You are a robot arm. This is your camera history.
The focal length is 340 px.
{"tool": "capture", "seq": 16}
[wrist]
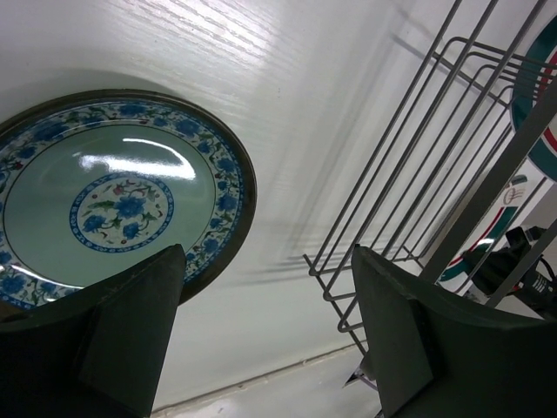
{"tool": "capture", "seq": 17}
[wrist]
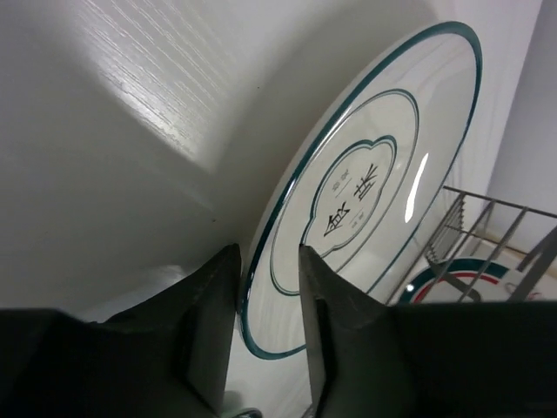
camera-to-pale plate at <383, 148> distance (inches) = 8
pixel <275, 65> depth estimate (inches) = 4
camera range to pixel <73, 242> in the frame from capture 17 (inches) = 4
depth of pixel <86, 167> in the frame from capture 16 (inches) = 6
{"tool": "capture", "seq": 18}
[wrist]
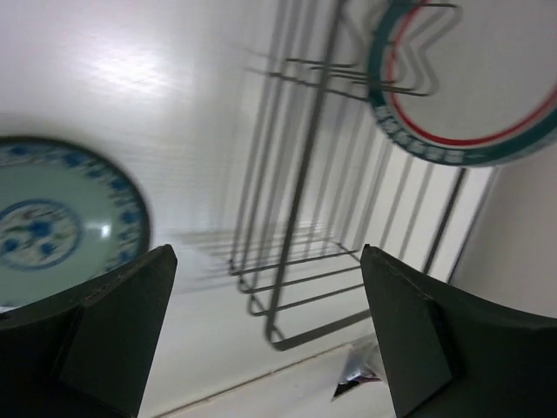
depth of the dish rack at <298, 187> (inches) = 9
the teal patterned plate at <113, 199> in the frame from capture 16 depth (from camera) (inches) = 7
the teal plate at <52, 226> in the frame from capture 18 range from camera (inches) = 9
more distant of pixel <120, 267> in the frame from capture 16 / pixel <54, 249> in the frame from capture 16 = pixel <120, 267> in the frame from capture 16
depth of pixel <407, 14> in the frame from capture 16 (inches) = 9
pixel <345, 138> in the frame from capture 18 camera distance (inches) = 16
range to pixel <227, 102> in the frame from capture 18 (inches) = 12
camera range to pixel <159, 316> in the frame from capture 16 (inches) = 5
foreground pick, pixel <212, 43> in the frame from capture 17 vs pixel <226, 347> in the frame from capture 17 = pixel <212, 43> in the frame from capture 17
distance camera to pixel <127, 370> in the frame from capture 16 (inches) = 4
